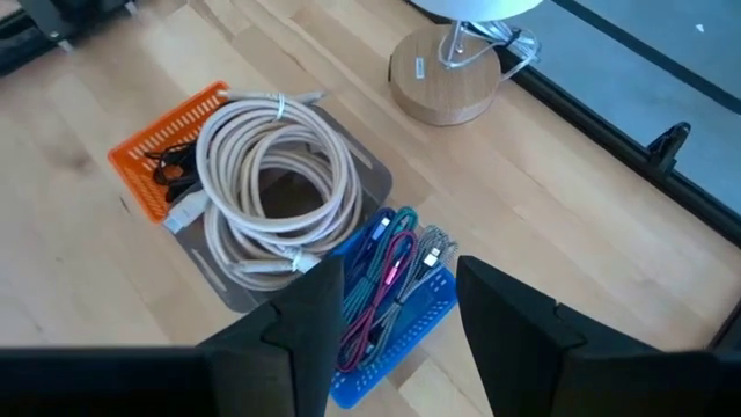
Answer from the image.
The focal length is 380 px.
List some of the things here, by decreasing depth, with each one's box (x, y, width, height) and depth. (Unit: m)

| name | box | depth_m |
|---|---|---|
| coiled white cable | [467, 21, 74, 59] | 0.491 |
| table lamp | [389, 0, 153, 125] | 0.471 |
| black cable | [145, 141, 54, 62] | 0.449 |
| orange plastic basket | [108, 81, 120, 143] | 0.445 |
| gray plastic tray | [174, 107, 218, 206] | 0.378 |
| blue plastic basket | [330, 231, 127, 178] | 0.376 |
| blue cable | [345, 207, 51, 86] | 0.375 |
| teal cable | [343, 206, 75, 117] | 0.367 |
| pink cable | [338, 231, 80, 141] | 0.363 |
| coiled white cable | [196, 90, 166, 201] | 0.344 |

